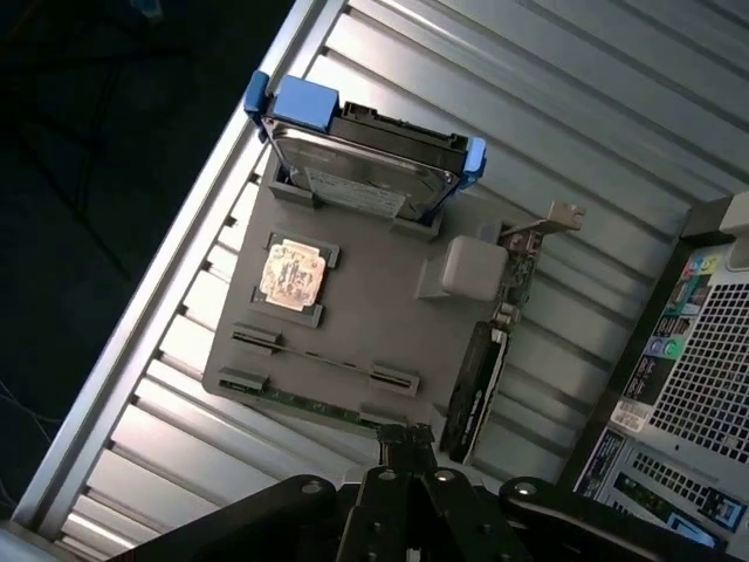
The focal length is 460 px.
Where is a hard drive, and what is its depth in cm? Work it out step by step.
Position in the image: (363, 160)
Endpoints: (256, 121), (459, 189)
Size in the image = sqrt((459 - 256)^2 + (189 - 121)^2) = 214 px
Actual size ≈ 10.8 cm
Depth = focal length * actual size / size in the image = 460 * 10.8 / 214 = 23.2 cm
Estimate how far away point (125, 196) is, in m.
1.15
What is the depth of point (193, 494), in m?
0.36
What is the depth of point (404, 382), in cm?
33.8
